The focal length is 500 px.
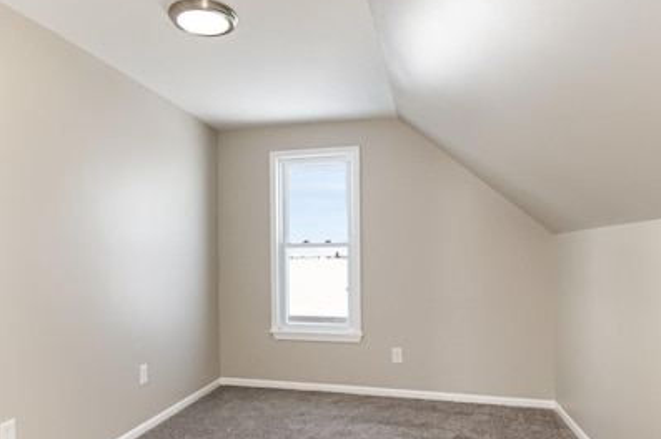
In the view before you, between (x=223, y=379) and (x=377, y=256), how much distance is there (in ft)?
5.62

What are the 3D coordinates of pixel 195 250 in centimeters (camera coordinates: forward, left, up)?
(386, 108, -25)

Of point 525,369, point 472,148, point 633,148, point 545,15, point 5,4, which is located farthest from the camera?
point 525,369

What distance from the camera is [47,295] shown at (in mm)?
2294

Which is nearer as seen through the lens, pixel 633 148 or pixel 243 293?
pixel 633 148

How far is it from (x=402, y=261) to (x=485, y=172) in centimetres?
97

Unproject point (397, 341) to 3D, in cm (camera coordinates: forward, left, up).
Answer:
(399, -52, -99)

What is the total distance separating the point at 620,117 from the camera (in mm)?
1573

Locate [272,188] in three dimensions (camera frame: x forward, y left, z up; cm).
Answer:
(422, 51, 25)

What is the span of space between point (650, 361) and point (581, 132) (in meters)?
1.09

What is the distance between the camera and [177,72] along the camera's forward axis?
298 centimetres

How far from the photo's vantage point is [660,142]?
1.55m

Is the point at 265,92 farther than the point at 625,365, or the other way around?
the point at 265,92

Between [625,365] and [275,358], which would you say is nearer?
[625,365]

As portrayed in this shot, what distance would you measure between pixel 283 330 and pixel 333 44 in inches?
96.3

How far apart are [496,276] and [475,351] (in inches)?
23.5

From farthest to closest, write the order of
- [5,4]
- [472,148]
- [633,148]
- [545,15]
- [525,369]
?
[525,369], [472,148], [5,4], [633,148], [545,15]

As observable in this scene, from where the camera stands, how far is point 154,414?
315 centimetres

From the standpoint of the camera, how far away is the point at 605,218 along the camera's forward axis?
264cm

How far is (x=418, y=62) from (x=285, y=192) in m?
2.19

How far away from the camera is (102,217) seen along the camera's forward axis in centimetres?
273

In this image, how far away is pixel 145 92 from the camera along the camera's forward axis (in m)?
3.22

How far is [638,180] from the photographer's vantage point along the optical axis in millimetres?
1919
